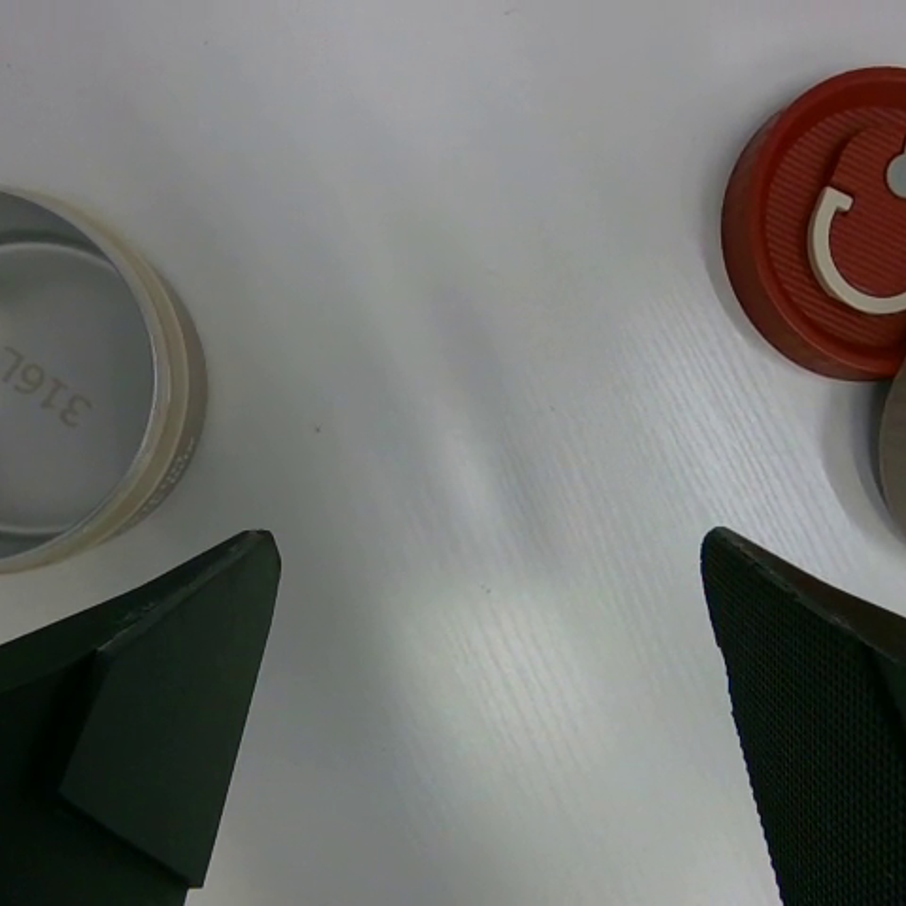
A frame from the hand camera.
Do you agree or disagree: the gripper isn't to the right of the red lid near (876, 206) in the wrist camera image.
Agree.
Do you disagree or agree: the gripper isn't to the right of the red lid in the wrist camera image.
Agree.
